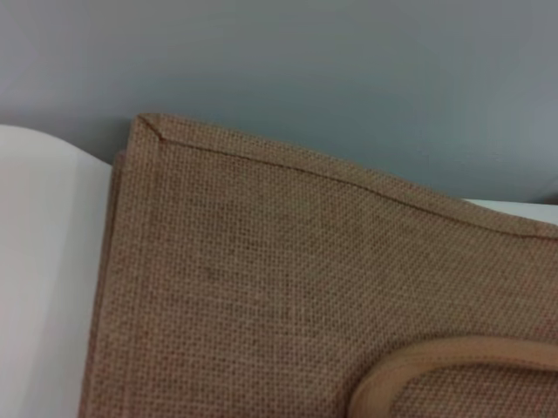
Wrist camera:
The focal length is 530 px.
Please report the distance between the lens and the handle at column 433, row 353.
23.5 cm
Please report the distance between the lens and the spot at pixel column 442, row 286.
26.0 cm
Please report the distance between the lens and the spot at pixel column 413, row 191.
28.5 cm
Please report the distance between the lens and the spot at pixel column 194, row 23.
21.8 cm
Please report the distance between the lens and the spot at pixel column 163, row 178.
23.6 cm
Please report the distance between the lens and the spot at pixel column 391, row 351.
23.2 cm
